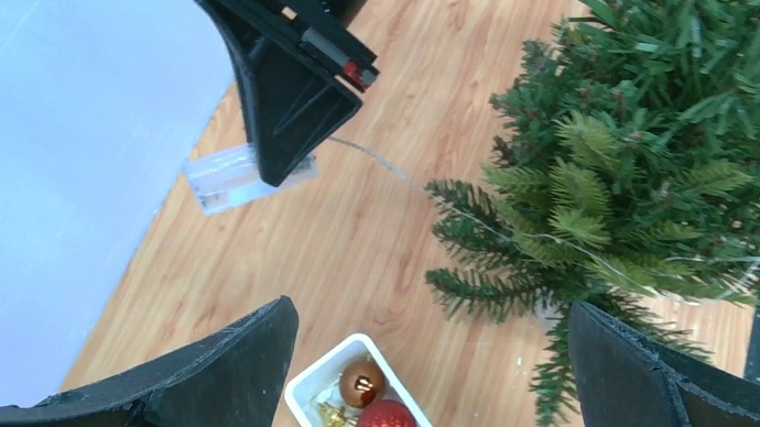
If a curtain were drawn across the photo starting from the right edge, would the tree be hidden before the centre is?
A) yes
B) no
A
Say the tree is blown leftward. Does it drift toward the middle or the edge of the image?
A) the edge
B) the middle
B
